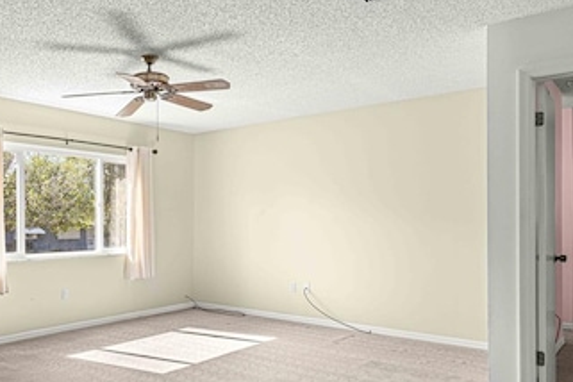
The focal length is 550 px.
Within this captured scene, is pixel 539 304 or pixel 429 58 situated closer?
pixel 539 304

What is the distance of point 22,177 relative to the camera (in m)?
5.25

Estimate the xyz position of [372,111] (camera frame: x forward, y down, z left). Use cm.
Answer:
(620, -84, -85)

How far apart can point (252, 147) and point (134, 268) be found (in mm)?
2139

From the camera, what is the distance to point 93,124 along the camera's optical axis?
598 centimetres

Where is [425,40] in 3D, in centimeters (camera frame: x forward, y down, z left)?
(412, -104, -92)

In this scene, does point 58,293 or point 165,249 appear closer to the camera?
point 58,293

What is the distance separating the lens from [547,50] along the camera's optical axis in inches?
145

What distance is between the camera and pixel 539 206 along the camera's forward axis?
12.7 feet

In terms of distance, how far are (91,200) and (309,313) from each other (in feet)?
9.38

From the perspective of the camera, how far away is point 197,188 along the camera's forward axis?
7.54 metres

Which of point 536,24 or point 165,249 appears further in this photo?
point 165,249

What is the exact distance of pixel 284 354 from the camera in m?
4.95

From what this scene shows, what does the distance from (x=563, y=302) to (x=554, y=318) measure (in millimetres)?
2370

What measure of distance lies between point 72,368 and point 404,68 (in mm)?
3656

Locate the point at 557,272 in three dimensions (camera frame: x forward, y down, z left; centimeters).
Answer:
(534, 72, -228)

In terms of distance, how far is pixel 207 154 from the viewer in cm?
743

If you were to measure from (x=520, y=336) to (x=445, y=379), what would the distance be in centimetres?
92

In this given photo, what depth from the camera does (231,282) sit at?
7.15 meters

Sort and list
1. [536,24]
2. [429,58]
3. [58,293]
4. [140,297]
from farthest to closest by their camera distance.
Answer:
[140,297], [58,293], [429,58], [536,24]

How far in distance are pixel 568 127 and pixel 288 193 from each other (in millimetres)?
2979

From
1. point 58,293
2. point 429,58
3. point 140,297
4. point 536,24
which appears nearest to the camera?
point 536,24

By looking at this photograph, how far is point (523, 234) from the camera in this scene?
3.70 m
